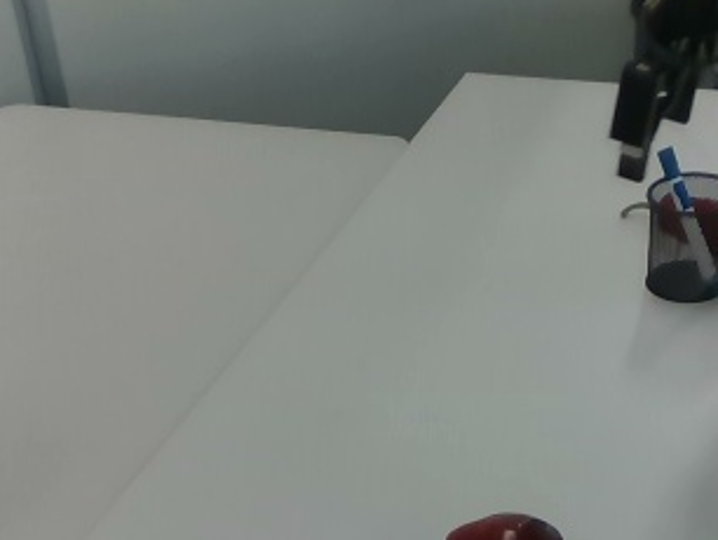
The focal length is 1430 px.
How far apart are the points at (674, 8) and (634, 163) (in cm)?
12.0
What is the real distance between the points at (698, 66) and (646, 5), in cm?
9.8
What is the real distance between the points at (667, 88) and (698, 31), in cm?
5.5
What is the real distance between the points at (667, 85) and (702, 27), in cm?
5.5
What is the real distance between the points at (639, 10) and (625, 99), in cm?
6.3
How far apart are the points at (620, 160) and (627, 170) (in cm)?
0.9
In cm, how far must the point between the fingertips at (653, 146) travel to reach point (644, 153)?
5.5
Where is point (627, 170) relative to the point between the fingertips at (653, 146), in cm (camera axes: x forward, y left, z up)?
-4.1, 2.7, -2.7
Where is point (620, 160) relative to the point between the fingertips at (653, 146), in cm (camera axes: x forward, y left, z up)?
-4.4, 3.3, -2.0
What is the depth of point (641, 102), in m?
1.015
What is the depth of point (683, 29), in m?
1.003
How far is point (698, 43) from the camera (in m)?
1.052
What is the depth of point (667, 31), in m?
1.007
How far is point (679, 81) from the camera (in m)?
1.039
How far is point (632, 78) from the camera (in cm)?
101.0
